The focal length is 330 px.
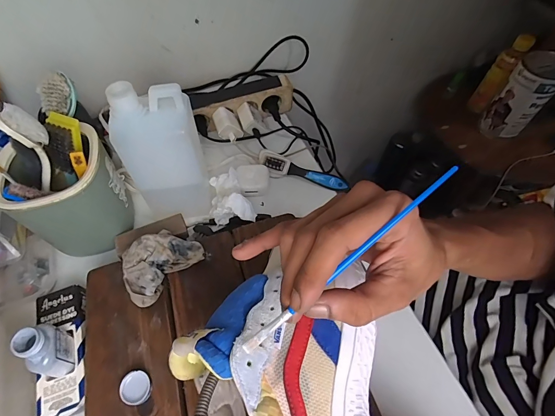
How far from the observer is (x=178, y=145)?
38.3 centimetres

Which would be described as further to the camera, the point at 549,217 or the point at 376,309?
the point at 549,217

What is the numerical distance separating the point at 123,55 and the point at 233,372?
570 millimetres

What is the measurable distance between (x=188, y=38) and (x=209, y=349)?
1.832 feet

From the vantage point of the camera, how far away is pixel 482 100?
82.8 centimetres

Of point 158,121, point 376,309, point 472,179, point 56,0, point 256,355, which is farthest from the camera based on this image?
point 472,179

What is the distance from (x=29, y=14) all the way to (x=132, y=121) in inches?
11.99

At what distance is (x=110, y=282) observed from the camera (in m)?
0.392

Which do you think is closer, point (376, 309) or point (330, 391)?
point (376, 309)

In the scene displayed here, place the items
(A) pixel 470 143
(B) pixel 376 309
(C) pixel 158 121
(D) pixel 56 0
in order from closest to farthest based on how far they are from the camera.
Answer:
1. (B) pixel 376 309
2. (C) pixel 158 121
3. (D) pixel 56 0
4. (A) pixel 470 143

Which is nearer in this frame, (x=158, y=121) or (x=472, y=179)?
(x=158, y=121)

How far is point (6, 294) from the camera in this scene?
392 mm

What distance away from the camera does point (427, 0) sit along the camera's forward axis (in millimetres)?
845

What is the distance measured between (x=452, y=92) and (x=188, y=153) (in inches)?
30.89

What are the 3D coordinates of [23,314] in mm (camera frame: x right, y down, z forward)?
(-323, 136, 383)

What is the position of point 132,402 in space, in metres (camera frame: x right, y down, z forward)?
(-0.145, 0.193, 0.310)

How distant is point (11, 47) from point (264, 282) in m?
0.545

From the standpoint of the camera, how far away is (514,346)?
0.410 m

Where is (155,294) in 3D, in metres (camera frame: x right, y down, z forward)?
(-0.144, 0.101, 0.368)

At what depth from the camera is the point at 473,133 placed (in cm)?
84.1

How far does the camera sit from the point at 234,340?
0.221 meters

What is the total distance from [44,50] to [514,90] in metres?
0.885

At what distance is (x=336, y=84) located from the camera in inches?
37.12
